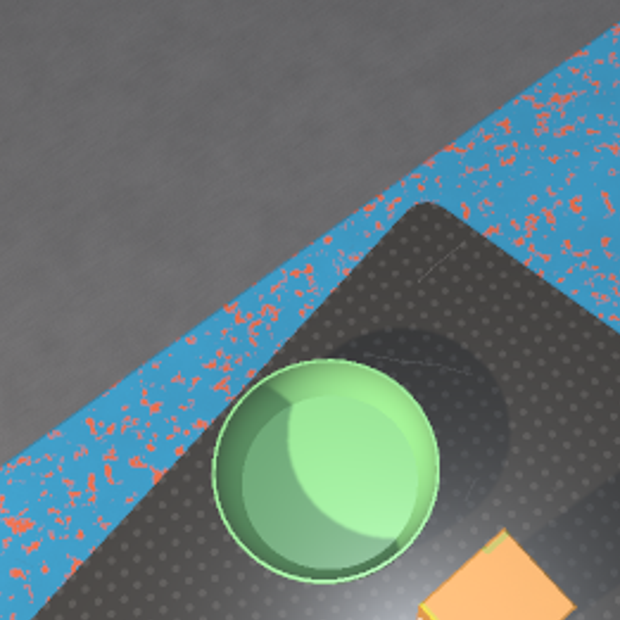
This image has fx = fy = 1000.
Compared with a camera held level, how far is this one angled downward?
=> Roughly 67°
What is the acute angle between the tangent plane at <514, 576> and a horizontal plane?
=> Roughly 0°
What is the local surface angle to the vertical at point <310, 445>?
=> Roughly 90°
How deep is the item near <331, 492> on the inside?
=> Roughly 26 millimetres
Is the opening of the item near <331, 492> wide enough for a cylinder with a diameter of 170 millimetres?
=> No
